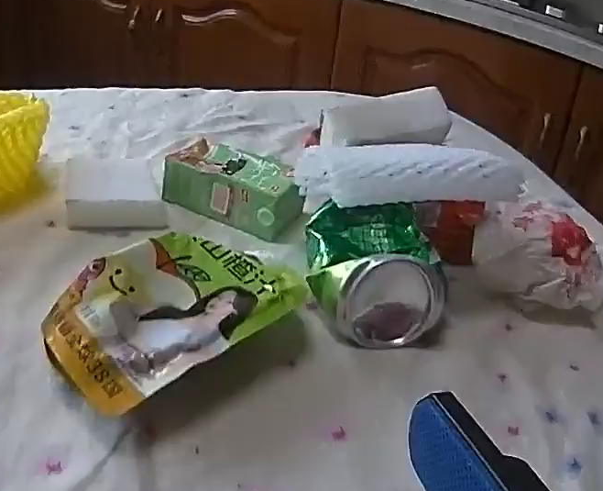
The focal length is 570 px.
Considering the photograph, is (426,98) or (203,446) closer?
(203,446)

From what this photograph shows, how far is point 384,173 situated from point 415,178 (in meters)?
0.017

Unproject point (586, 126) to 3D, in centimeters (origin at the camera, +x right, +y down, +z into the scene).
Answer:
(49.8, -19.4, 86.9)

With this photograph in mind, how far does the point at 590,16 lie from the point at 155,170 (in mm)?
1297

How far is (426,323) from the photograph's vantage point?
0.278 meters

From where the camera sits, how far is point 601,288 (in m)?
0.362

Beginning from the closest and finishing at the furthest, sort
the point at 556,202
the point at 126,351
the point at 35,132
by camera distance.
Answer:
1. the point at 126,351
2. the point at 35,132
3. the point at 556,202

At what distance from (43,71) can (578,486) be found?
1.532 metres

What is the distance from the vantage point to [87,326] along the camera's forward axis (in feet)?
0.688

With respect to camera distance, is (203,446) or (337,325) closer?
(203,446)

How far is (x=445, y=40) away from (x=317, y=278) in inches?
30.90

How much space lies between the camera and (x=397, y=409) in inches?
9.55

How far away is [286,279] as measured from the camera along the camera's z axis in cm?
26.5

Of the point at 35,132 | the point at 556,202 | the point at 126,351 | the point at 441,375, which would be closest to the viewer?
the point at 126,351

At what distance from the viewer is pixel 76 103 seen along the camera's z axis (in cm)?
50.2

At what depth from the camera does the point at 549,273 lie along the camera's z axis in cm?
30.9

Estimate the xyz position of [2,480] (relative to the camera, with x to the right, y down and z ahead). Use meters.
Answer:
(-0.104, 0.087, 0.171)

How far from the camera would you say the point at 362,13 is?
971 millimetres

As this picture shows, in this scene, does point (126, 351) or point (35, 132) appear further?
point (35, 132)

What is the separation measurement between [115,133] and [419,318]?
11.84 inches

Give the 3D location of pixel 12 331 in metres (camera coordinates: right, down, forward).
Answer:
(-0.133, 0.041, 0.236)

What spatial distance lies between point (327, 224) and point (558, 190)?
297 mm

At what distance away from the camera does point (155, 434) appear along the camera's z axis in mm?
207
